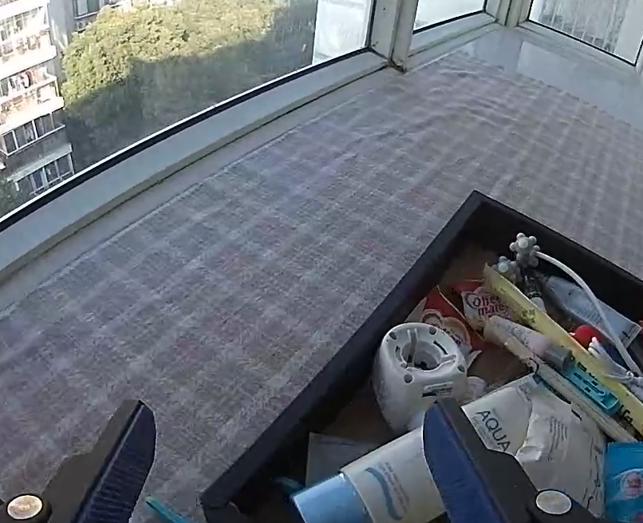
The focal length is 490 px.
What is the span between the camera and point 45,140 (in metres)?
0.38

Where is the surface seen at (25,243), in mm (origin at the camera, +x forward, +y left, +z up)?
(362, 249, 17)

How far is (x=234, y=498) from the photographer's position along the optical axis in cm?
21.2

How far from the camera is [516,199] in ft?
1.71

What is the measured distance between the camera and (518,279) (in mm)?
390

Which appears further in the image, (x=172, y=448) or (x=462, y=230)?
(x=462, y=230)

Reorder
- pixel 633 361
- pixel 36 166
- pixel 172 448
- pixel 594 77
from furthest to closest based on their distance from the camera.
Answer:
pixel 594 77, pixel 36 166, pixel 633 361, pixel 172 448

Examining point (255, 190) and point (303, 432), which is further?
point (255, 190)

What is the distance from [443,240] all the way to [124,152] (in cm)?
31.8

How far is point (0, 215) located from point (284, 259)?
258 mm

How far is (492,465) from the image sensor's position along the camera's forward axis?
8.4cm

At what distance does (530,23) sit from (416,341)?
4.402ft

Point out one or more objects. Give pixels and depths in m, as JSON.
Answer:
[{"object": "black tray", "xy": [346, 376], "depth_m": 0.275}, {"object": "checked worktop", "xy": [218, 245], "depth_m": 0.409}]

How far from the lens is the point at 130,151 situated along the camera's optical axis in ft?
1.51

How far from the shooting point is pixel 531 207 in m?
0.51

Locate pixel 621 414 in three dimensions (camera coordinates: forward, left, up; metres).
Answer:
(0.270, -0.201, -0.099)

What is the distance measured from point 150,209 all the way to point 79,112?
114 mm

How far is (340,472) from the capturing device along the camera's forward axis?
0.735 feet
